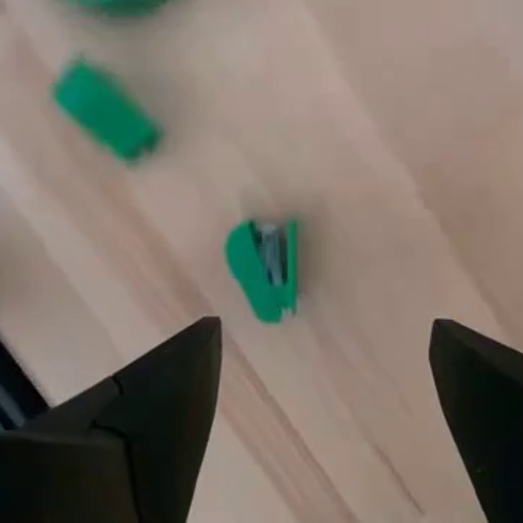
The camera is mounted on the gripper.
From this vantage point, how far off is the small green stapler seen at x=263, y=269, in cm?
That's 17.4cm.
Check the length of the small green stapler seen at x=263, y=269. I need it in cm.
About 3.6cm, I think.
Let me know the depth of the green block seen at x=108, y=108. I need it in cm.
Roughly 16.6cm from the viewpoint.
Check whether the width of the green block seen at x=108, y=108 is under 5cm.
yep
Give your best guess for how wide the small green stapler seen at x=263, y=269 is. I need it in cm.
About 2.4cm.
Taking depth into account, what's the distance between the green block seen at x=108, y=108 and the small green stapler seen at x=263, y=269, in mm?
It comes to 80mm.
